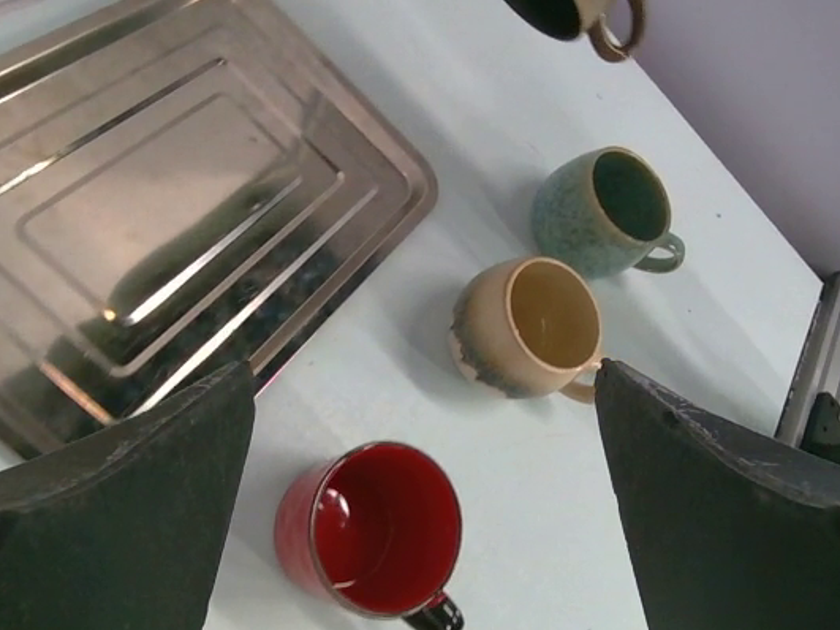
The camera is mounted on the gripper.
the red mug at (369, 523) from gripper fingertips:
28 centimeters.
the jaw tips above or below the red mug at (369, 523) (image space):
Above.
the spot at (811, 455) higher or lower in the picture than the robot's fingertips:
Lower.
